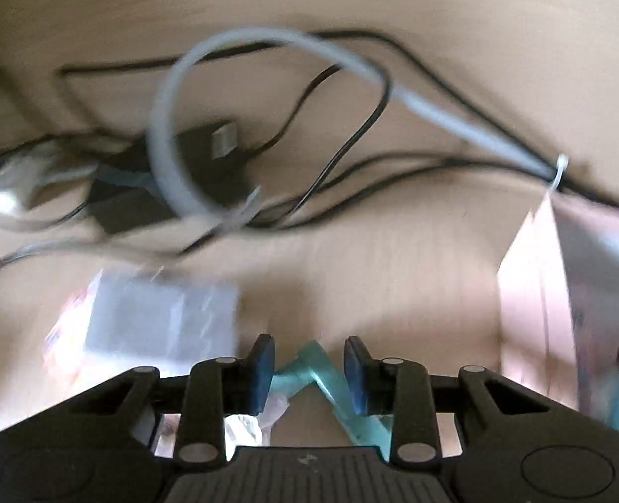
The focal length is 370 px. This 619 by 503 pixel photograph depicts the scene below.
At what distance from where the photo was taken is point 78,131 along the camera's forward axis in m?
0.280

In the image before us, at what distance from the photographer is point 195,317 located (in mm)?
182

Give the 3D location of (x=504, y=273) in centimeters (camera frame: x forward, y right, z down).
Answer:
(19.2, 11.2, 1.2)

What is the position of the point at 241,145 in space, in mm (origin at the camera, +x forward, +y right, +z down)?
(264, -50, -78)

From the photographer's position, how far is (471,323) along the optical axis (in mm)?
190

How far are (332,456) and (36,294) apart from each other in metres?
0.262

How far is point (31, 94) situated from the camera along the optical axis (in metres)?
0.248

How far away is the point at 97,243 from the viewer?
0.243 meters

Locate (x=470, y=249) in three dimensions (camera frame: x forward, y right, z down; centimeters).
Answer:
(21.9, 10.1, -0.2)

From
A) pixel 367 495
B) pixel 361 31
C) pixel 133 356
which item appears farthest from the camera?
pixel 361 31

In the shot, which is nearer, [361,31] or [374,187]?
[361,31]

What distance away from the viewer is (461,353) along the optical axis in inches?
7.08

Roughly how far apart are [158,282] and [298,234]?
0.301 feet

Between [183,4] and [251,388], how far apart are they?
0.723ft

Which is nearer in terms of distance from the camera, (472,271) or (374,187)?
(472,271)

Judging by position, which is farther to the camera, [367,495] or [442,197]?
[442,197]

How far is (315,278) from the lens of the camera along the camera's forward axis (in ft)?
0.705

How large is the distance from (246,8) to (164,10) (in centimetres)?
5.7

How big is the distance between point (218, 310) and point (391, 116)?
160mm

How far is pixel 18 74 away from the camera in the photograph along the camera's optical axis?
0.756 ft

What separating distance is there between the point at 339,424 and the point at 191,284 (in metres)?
0.105

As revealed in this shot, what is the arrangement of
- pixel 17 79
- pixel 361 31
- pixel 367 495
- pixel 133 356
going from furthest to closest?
pixel 17 79 > pixel 361 31 > pixel 133 356 > pixel 367 495

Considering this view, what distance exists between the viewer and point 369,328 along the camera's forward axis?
19.4 centimetres
